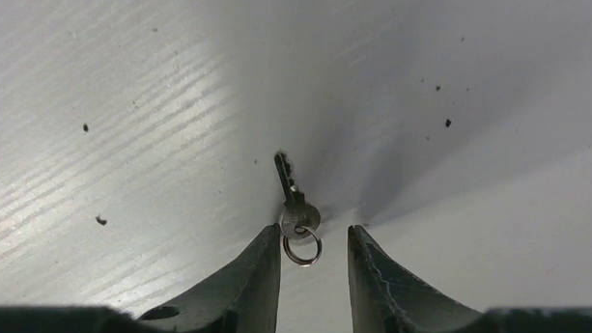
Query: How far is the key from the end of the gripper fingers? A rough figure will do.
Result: Looks like 8 millimeters.
